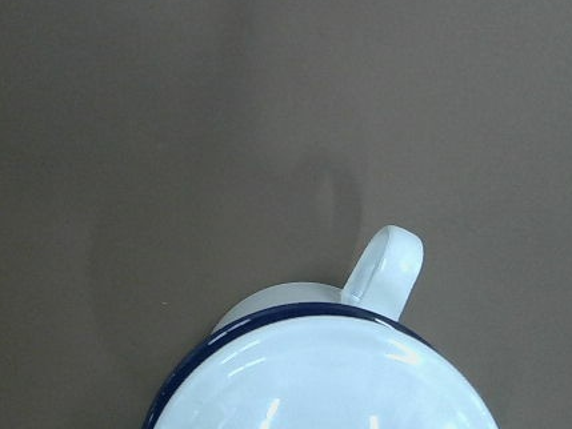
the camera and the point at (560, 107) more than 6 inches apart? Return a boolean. True
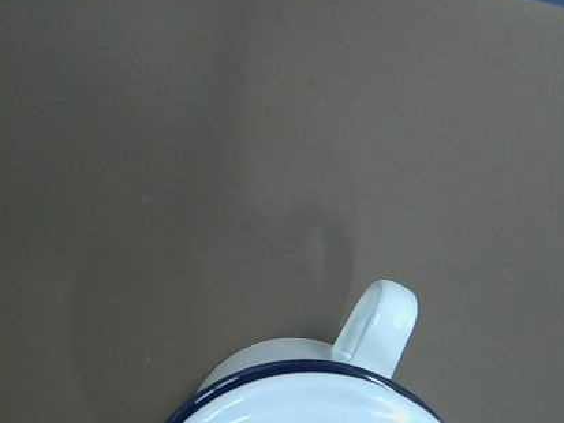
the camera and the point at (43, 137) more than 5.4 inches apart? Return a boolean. True
